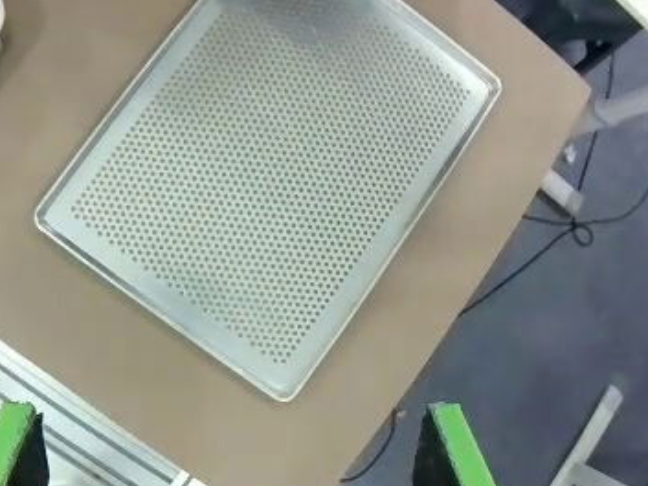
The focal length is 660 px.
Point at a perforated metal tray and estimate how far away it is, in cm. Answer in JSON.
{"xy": [268, 147], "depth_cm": 64.4}
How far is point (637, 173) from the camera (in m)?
1.631
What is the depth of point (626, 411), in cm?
160.7
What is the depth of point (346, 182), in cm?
64.7
